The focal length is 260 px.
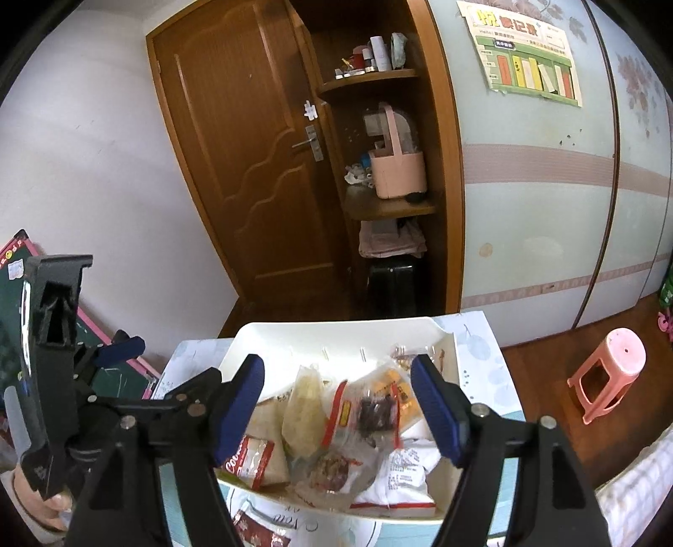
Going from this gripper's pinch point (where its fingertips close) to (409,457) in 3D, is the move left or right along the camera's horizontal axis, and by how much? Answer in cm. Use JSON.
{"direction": "right", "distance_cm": 7.2}

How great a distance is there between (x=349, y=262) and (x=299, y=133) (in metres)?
0.806

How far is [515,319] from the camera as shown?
904 mm

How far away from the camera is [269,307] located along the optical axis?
168.0cm

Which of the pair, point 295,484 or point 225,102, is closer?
point 295,484

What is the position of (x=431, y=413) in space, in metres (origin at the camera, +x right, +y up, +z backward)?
(0.036, -0.047, -0.085)

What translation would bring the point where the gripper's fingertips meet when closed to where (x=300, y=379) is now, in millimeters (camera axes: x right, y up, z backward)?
(-44, -68, -156)

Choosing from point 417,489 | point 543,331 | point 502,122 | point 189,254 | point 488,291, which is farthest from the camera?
point 189,254

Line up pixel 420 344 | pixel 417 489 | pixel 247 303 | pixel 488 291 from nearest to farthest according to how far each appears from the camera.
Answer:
pixel 417 489, pixel 420 344, pixel 488 291, pixel 247 303

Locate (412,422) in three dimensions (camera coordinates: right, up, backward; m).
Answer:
(0.086, -0.152, -0.258)

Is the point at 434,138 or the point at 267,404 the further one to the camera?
the point at 434,138

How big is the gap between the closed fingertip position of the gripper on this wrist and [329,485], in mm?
208

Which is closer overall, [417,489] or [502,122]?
[417,489]

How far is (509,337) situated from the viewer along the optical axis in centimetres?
97.2

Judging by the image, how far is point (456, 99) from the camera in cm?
46.8

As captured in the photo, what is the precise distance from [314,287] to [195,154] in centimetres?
112.9

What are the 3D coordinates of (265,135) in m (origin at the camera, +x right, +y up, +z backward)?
(-0.366, 0.789, -1.112)

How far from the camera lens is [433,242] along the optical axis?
87.9 cm

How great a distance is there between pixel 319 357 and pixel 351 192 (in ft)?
2.566

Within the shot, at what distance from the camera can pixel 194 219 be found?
1337 millimetres

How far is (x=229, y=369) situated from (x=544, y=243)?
3.263ft

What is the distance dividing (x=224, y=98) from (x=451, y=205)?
123.0 centimetres

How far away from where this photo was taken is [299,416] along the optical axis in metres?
0.247

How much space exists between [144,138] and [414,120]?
128.8cm

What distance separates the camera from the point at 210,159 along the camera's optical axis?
118.9 cm

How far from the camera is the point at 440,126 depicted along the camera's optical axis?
50.4 cm

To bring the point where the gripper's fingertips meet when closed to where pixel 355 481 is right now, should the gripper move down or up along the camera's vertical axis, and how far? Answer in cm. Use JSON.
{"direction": "down", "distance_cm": 18.2}
